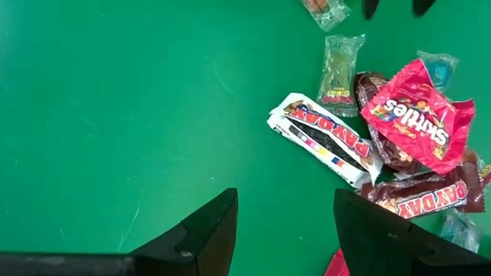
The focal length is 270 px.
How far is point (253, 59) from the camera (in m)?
0.258
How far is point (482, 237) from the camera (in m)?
0.222
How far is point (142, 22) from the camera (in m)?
0.266
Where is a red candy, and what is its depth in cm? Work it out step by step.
Location: (423, 122)
Edge pixels: (385, 85), (465, 145)
Size in the image = √((465 - 385)² + (145 - 85)²) = 100 px
Physical size ≈ 7.7 cm
Depth = focal length · physical size / size in the image = 270 · 7.7 / 100 = 20.8 cm
